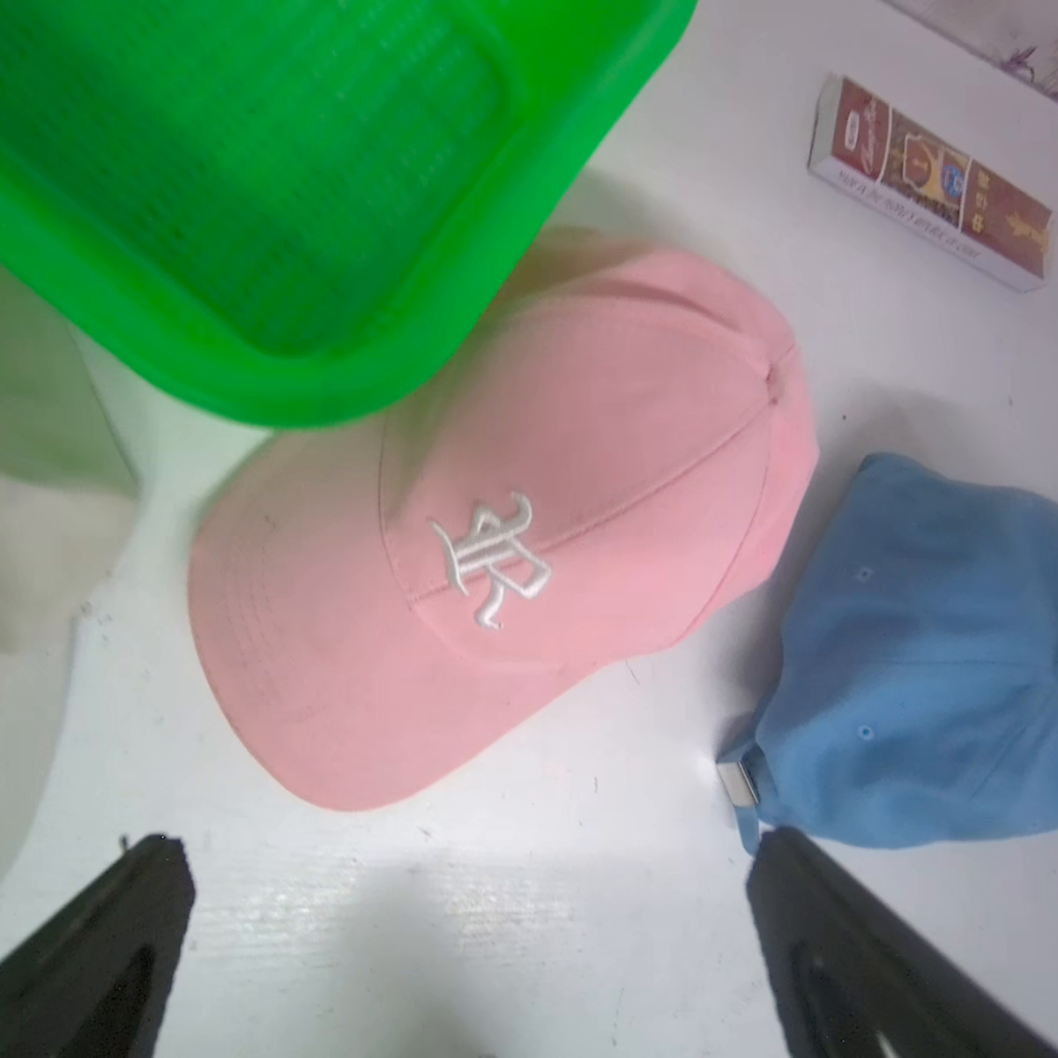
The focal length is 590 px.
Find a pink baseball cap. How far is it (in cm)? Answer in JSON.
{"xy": [435, 556], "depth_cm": 22.1}
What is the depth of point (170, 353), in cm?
15.9
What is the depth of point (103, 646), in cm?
24.0
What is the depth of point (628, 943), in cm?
30.2
